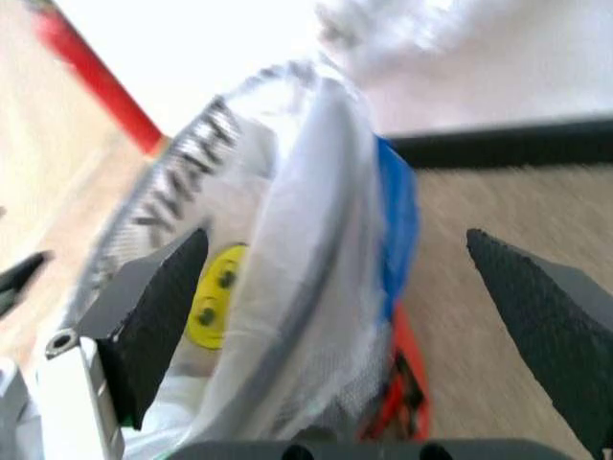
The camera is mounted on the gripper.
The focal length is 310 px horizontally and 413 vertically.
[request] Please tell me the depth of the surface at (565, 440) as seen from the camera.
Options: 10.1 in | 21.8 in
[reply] 10.1 in
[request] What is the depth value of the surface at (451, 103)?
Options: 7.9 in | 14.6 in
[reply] 14.6 in
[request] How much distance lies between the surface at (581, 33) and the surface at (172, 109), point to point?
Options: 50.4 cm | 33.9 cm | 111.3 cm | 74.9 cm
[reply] 74.9 cm
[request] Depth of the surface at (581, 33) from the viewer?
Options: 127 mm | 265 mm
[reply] 265 mm
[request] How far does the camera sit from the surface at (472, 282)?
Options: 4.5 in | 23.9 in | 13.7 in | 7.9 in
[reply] 13.7 in
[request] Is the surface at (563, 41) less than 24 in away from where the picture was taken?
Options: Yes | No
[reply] Yes
